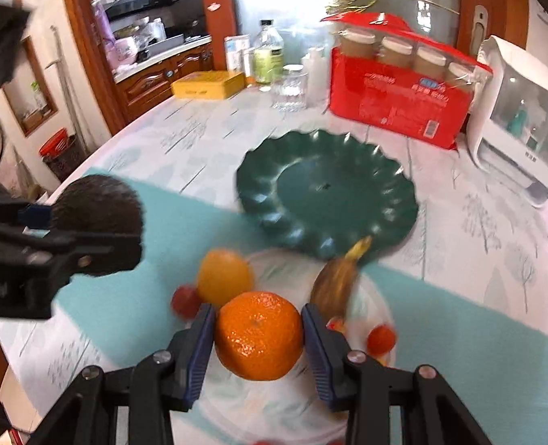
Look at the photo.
Determine the distance from the point at [428, 88] to the red lychee-like fruit seen at [185, 300]. 49.4 centimetres
So how much further back is the red lychee-like fruit seen at [185, 300] than the mandarin seen at [259, 337], then? 10.6 centimetres
Do you think the point at [108, 394] or the point at [428, 88] is closer to the camera? the point at [108, 394]
Judging from the image, how far is the mandarin seen at [259, 337] from the point at [211, 179]? 29.0 centimetres
Is it more than 15 centimetres from the camera to the point at [354, 310]? yep
Which one is closer up, the point at [211, 179] or the point at [231, 71]? the point at [211, 179]
How far do you reckon the point at [273, 366] is from the point at [377, 182]? 30.2 centimetres
